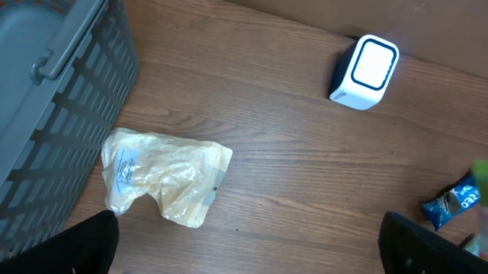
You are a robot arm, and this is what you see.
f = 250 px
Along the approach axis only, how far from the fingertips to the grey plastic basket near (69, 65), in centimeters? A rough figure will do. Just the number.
13
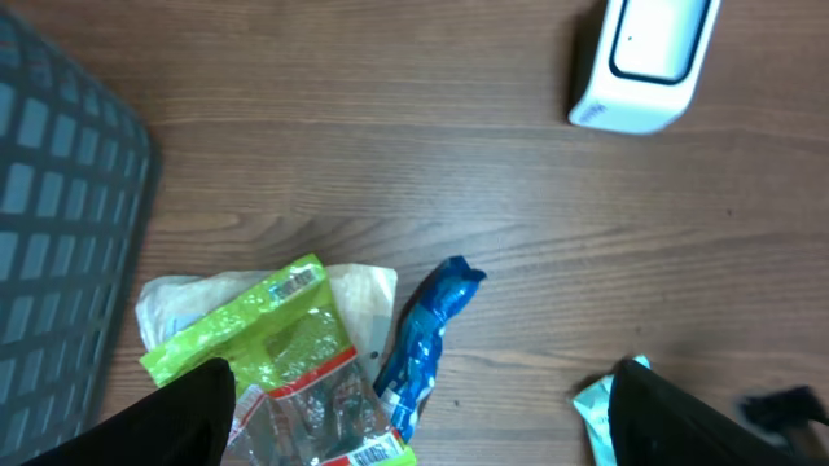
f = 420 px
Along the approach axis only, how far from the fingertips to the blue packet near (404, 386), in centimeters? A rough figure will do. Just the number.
19
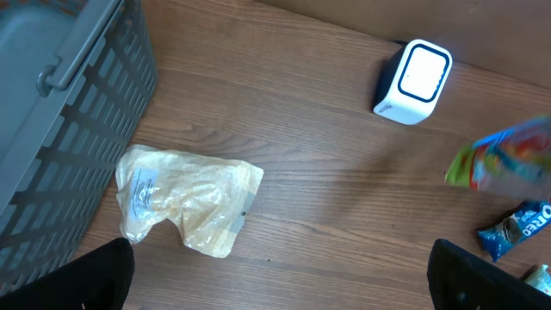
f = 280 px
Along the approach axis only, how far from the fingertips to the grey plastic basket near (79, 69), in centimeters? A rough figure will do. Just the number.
13
